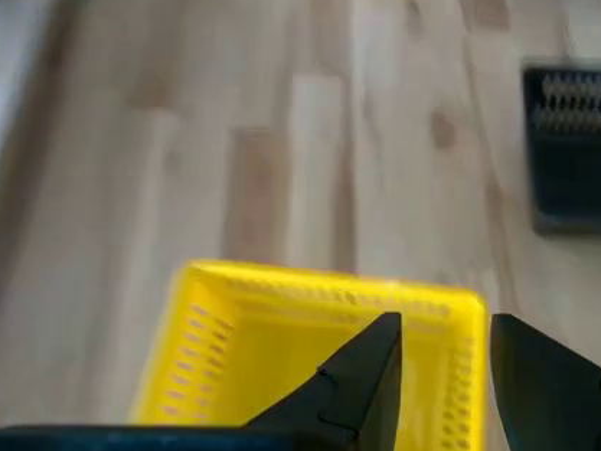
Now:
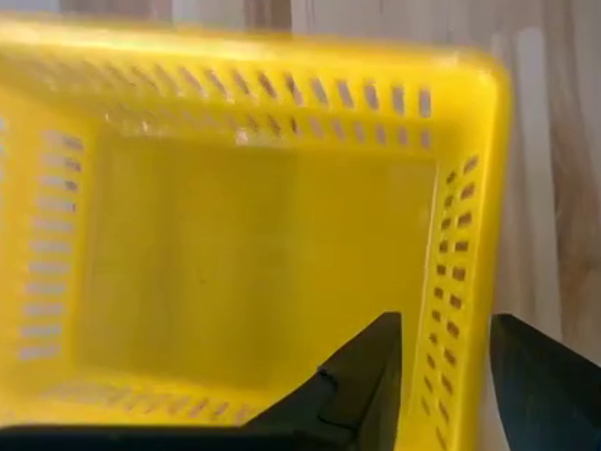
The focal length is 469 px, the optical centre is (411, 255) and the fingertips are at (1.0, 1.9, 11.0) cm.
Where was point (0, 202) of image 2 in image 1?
[194, 357]
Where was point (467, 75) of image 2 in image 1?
[464, 297]
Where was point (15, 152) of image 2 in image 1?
[206, 327]
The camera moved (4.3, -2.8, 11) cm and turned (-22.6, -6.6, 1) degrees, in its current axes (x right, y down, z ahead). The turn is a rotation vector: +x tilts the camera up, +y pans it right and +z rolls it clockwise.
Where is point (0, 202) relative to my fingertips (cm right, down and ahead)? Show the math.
Same point in image 1: (194, 357)
Lens distortion: small
Without the rotation = (194, 357) rotated by (22.6, 6.6, -1) degrees = (259, 172)
Parallax in x = 259 - 0 = 259 px
Pixels from centre = 259 - 411 = -152 px
Depth = (focal length * move right - pixels from centre * move ahead) / parallax = (469 * 4.3 - (-152) * 11) / 259 = (2016.7 - (-1672)) / 259 = 3688.7 / 259 = 14.2 cm
Right of the camera ~ -12.6 cm
Down from the camera ~ -1.6 cm
Offset = (right, down, depth) - fingertips = (-12.6, -1.6, 14.2) - (1.0, 1.9, 11.0) = (-13.6, -3.5, 3.2) cm
Between the fingers? no
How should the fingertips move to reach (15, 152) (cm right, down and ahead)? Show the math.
Same point in image 1: (206, 327)
Lens distortion: small
Without the rotation = (206, 327) rotated by (22.6, 6.6, -1) degrees = (265, 143)
Parallax in x = 265 - 15 = 250 px
Pixels from centre = 265 - 411 = -146 px
Depth = (focal length * move right - pixels from centre * move ahead) / parallax = (469 * 4.3 - (-146) * 11) / 250 = (2016.7 - (-1606)) / 250 = 3622.7 / 250 = 14.5 cm
Right of the camera ~ -12.4 cm
Down from the camera ~ -3.2 cm
Offset = (right, down, depth) - fingertips = (-12.4, -3.2, 14.5) - (1.0, 1.9, 11.0) = (-13.4, -5.1, 3.5) cm
Between the fingers? no
